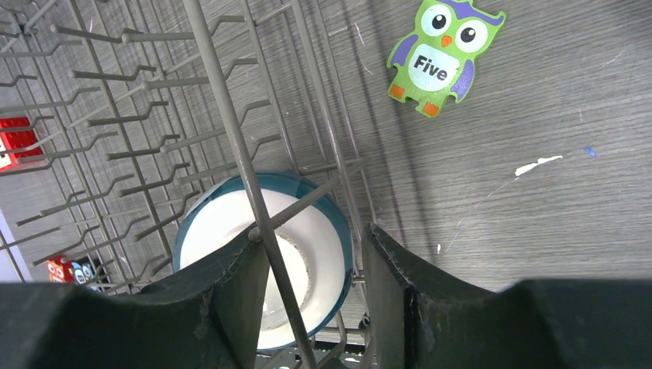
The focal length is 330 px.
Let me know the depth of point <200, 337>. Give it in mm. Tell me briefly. 62 mm from the camera.
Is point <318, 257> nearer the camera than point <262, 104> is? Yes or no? Yes
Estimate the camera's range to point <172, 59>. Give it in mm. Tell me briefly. Roughly 318 mm.
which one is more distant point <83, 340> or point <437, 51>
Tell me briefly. Point <437, 51>, I'd say.
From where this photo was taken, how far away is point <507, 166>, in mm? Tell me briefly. Roughly 220 mm from the viewpoint.
